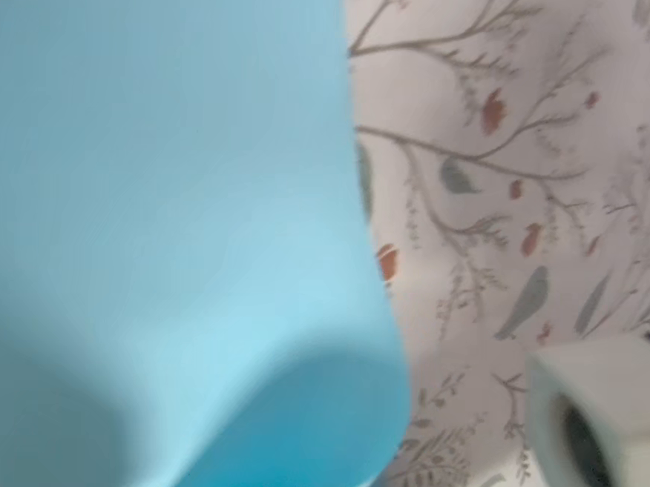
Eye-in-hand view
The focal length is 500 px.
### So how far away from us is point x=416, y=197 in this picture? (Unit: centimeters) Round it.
15 cm.

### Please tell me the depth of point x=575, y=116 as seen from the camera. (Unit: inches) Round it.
8 in.

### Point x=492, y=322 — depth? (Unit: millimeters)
200 mm.

